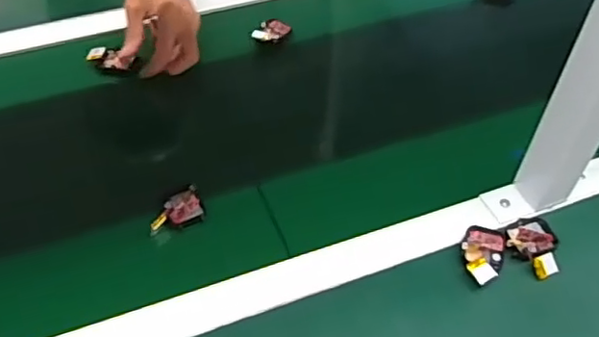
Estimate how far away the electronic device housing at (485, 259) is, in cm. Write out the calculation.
Endpoints: (481, 227), (481, 286)
Actual size: about 5.5 cm
Size in pixels = 286 - 227 = 59 px
Focal length: about 610 px
Distance from the camera = focal length * actual size / size in pixels = 610 * 5.5 / 59 = 56.9 cm
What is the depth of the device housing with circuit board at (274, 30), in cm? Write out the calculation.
Endpoints: (251, 33), (291, 33)
Actual size: about 5.2 cm
Size in pixels = 291 - 251 = 40 px
Distance from the camera = focal length * actual size / size in pixels = 610 * 5.2 / 40 = 79.3 cm
